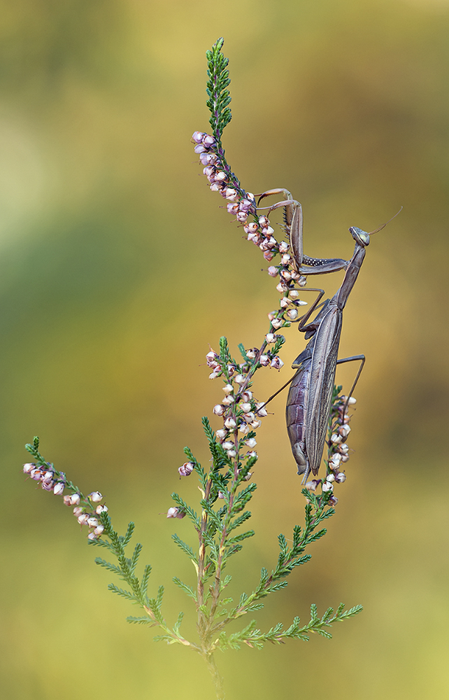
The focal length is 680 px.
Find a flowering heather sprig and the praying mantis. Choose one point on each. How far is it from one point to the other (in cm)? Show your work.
Flowering heather sprig: at (335, 446), depth ≈ 16.1 cm
Praying mantis: at (319, 344), depth ≈ 17.5 cm
Difference across the image ≈ 2.5 cm
Depth difference = 17.5 - 16.1 = 1.4 cm
Total distance = sqrt(difference across the image^2 + depth difference^2) = sqrt(2.5^2 + 1.4^2) = 2.9 cm
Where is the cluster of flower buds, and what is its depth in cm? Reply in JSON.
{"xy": [253, 228], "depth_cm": 14.6}
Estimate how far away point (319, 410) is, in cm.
16.4
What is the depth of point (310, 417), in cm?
16.3
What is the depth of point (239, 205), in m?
0.143
